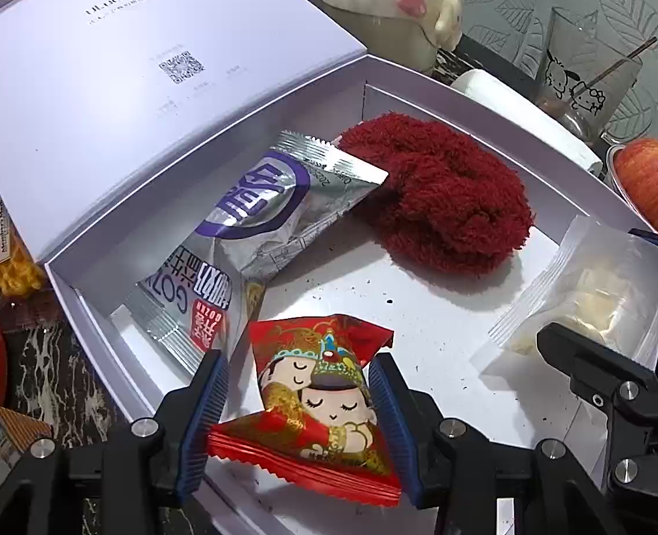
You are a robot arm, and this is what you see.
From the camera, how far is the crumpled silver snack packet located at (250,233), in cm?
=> I'd estimate 14 cm.
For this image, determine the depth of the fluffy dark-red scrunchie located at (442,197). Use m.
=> Roughly 0.15 m.
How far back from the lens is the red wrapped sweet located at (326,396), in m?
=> Its depth is about 0.09 m.
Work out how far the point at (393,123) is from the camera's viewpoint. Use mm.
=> Roughly 173 mm.
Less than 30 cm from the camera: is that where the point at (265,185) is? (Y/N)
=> Y
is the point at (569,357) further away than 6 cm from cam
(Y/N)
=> Y
